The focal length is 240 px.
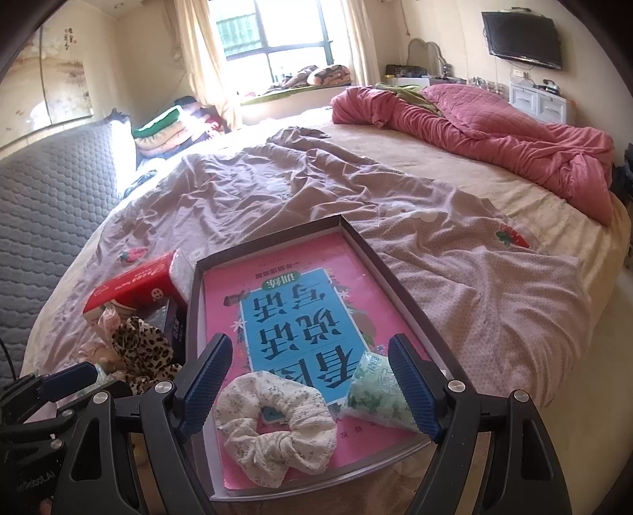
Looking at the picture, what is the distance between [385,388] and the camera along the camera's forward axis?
0.160 m

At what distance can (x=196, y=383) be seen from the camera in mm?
76

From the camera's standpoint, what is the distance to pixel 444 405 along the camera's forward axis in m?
0.064

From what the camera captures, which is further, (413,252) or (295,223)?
(295,223)

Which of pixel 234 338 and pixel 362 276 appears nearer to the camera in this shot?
pixel 234 338

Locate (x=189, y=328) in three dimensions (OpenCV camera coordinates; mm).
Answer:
(-132, 62, 237)

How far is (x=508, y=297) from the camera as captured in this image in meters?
0.221

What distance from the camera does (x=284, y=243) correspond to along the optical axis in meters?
0.349

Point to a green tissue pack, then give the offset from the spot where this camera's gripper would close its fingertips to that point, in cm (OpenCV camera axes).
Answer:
[378,398], offset (4.7, 5.6, 2.7)

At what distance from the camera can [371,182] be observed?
1.501 ft

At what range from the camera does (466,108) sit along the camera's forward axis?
0.574 m

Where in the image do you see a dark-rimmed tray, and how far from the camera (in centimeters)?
(377, 267), 27.5 centimeters

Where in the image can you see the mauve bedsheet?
(297,190)

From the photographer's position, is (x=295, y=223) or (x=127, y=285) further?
(x=295, y=223)

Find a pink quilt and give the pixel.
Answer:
(495, 135)

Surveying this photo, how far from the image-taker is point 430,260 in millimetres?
286

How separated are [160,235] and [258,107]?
8.457 ft

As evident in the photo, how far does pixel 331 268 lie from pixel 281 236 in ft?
0.291

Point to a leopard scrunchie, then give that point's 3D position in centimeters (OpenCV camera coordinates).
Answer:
[143,353], at (-15.4, 7.4, 17.5)

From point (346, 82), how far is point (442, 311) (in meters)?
3.182

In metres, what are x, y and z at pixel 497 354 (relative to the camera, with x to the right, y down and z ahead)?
(0.183, 0.082, 0.180)

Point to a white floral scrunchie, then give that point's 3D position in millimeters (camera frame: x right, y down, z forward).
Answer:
[277,420], at (-30, 128, 180)

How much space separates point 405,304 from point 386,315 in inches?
0.95
